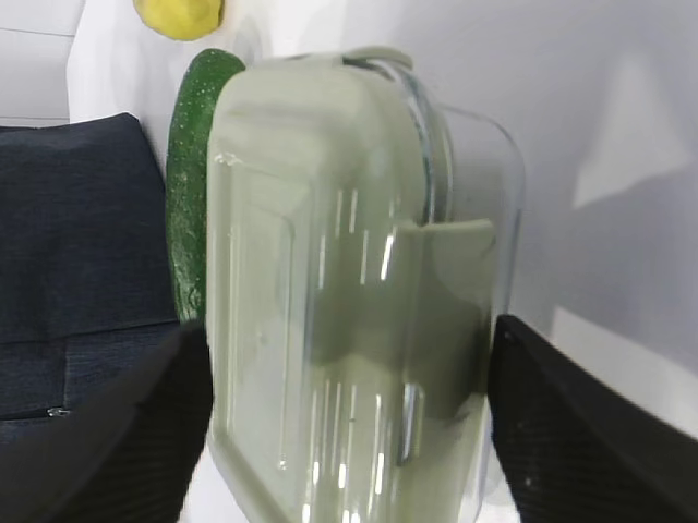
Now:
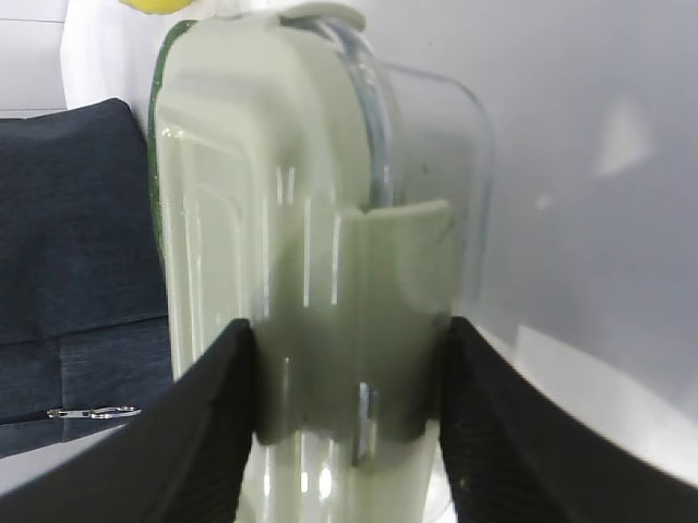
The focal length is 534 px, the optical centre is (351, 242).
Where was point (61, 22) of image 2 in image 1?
[70, 36]
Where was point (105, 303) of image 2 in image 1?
[111, 307]
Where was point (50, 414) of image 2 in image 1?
[51, 413]
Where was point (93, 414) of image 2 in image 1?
hidden
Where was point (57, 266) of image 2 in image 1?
[68, 270]
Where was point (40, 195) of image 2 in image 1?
[55, 202]
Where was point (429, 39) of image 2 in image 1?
[438, 83]
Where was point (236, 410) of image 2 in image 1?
on the gripper
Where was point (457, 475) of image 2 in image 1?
on the gripper
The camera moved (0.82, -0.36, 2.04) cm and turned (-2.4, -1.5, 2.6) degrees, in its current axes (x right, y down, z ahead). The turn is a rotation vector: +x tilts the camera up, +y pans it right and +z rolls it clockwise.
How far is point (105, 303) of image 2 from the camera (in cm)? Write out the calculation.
Match in image 1: (111, 307)
Lens distortion: small
Without the rotation = (111, 307) rotated by (2.4, 1.5, -2.6) degrees = (131, 294)
Disparity in x = 131 - 105 = 26 px
Pixels from centre = 131 - 351 = -220 px
Depth = (focal length × move right - pixels from centre × move ahead) / disparity = (534 × 0.82 - (-220) × 2.04) / 26 = (437.88 - (-448.8)) / 26 = 886.68 / 26 = 34.1 cm
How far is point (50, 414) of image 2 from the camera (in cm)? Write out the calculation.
Match in image 1: (51, 413)
Lens distortion: small
Without the rotation = (51, 413) rotated by (2.4, 1.5, -2.6) degrees = (80, 399)
Disparity in x = 80 - 50 = 30 px
Pixels from centre = 80 - 351 = -271 px
Depth = (focal length × move right - pixels from centre × move ahead) / disparity = (534 × 0.82 - (-271) × 2.04) / 30 = (437.88 - (-552.84)) / 30 = 990.72 / 30 = 33.0 cm
